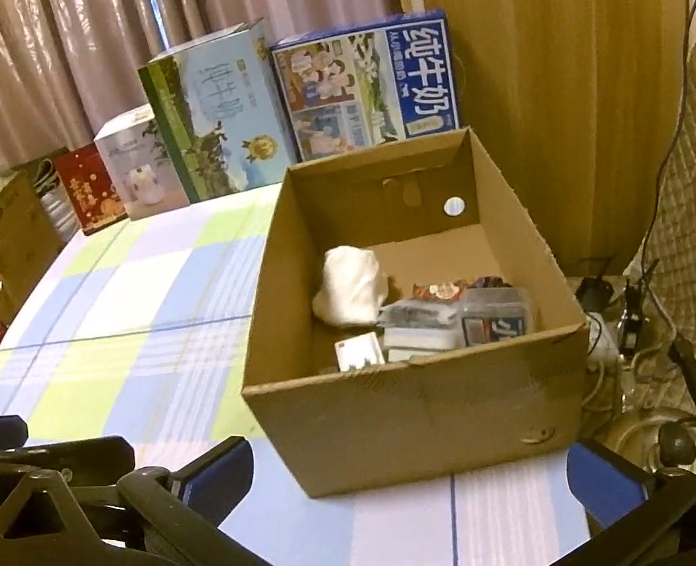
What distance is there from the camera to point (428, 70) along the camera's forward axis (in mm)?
712

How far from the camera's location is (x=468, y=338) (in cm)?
37.0

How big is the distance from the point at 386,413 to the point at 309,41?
2.040 feet

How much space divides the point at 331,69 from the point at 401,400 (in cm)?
60.5

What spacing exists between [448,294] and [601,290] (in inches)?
17.90

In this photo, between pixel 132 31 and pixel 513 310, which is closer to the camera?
pixel 513 310

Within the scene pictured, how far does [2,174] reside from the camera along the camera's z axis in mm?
1424

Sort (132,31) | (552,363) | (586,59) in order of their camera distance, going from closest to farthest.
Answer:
(552,363)
(586,59)
(132,31)

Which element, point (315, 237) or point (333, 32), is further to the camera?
point (333, 32)

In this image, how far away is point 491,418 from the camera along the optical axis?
0.305m

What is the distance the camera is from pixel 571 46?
2.462 ft

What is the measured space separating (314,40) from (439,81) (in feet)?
0.667

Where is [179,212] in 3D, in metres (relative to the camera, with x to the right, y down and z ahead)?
(-0.303, -0.129, 0.855)

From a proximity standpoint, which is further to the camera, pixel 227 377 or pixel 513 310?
pixel 227 377

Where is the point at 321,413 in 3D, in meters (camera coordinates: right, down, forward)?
(-0.017, 0.079, 0.298)

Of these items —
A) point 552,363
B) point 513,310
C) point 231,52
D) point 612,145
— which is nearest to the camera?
point 552,363

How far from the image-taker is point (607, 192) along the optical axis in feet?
3.035

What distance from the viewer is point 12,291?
127.2 centimetres

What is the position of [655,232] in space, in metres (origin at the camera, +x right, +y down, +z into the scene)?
(0.590, -0.109, 0.832)

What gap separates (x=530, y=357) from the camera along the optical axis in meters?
0.273

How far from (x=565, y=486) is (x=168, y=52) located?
81.0cm

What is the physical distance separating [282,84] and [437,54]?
24.9 cm

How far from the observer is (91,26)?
4.792ft
